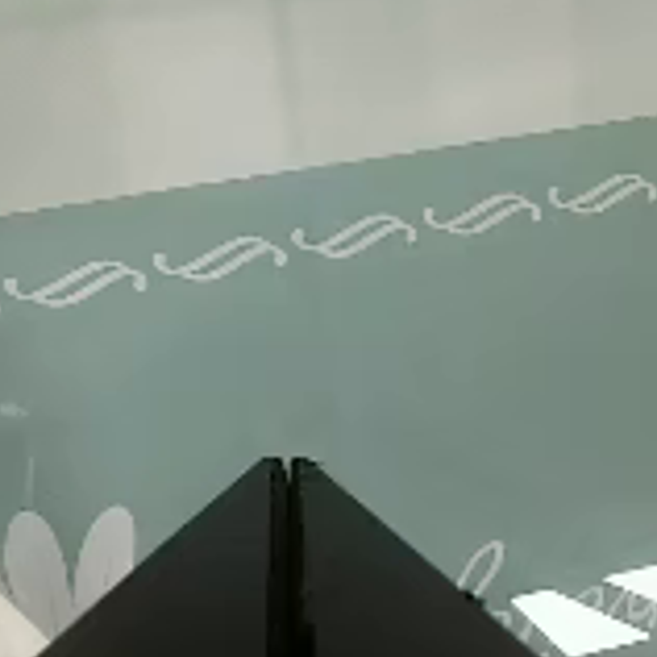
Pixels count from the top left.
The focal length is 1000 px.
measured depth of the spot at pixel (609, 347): 282 millimetres.
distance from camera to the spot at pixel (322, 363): 257 millimetres.
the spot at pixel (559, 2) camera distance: 258 millimetres.
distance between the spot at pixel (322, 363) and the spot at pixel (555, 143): 85 millimetres.
